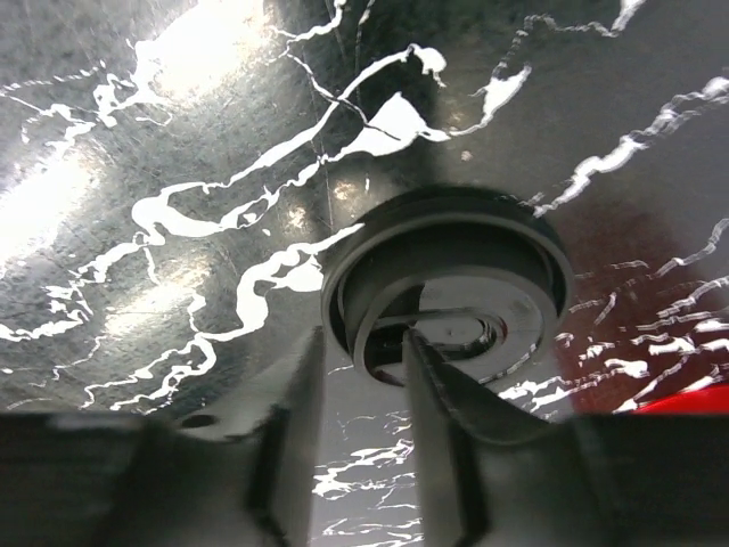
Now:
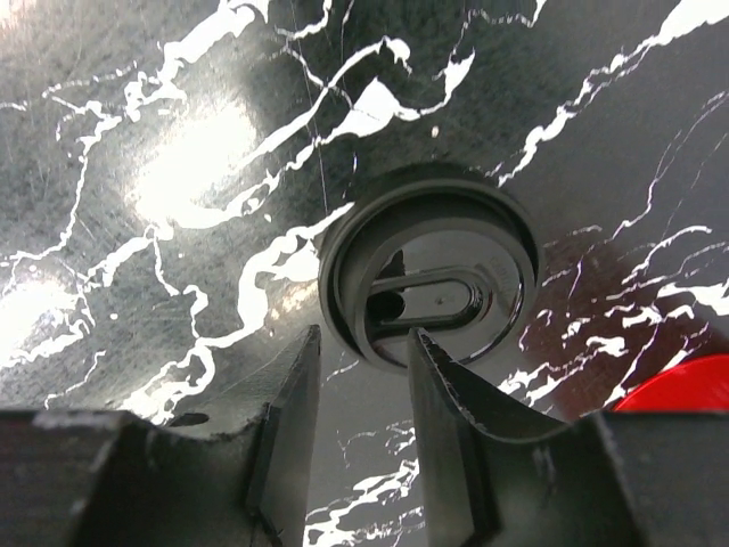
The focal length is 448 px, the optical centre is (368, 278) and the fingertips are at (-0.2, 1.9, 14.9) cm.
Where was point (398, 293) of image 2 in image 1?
[404, 325]
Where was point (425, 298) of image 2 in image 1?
[433, 329]
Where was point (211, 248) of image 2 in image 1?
[206, 257]
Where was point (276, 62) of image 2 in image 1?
[274, 67]
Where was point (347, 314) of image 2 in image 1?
[348, 335]
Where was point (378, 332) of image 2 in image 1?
[380, 353]
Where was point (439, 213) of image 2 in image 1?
[455, 256]
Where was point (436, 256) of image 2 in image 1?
[448, 298]
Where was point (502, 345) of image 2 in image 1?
[513, 374]
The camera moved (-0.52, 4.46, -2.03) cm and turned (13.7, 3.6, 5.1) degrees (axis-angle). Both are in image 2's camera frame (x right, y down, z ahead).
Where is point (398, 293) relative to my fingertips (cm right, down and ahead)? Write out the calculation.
In image 1: (404, 325)
Lens distortion: small
With the camera's turn undone = (404, 325) rotated by (-13.7, -3.6, -5.1) degrees = (386, 435)
Parallax in y = 435 - 293 = 142 px
Pixels from centre = 435 - 278 = 157 px
Depth = (focal length * move down - pixels from centre * move ahead) / parallax = (448 * 4.46 - 157 * (-2.03)) / 142 = (1998.08 - (-318.71)) / 142 = 2316.79 / 142 = 16.3 cm
Right of the camera = (x - centre x) * depth / focal length = (398 - 368) * 16.3 / 448 = 1.1 cm
Down from the camera = (y - centre y) * depth / focal length = (293 - 278) * 16.3 / 448 = 0.5 cm
From the fingertips = (right, down, depth) - fingertips = (1.1, 0.5, 16.3) - (-0.2, 1.9, 14.9) = (1.3, -1.4, 1.4) cm
Between the fingers? no
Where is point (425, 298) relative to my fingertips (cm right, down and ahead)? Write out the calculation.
In image 1: (433, 329)
Lens distortion: small
With the camera's turn undone = (433, 329) rotated by (-13.7, -3.6, -5.1) degrees = (417, 437)
Parallax in y = 437 - 298 = 139 px
Pixels from centre = 437 - 278 = 159 px
Depth = (focal length * move down - pixels from centre * move ahead) / parallax = (448 * 4.46 - 159 * (-2.03)) / 139 = (1998.08 - (-322.77)) / 139 = 2320.85 / 139 = 16.7 cm
Right of the camera = (x - centre x) * depth / focal length = (425 - 368) * 16.7 / 448 = 2.1 cm
Down from the camera = (y - centre y) * depth / focal length = (298 - 278) * 16.7 / 448 = 0.7 cm
From the fingertips = (right, down, depth) - fingertips = (2.1, 0.7, 16.7) - (-0.2, 1.9, 14.9) = (2.3, -1.2, 1.8) cm
Between the fingers? no
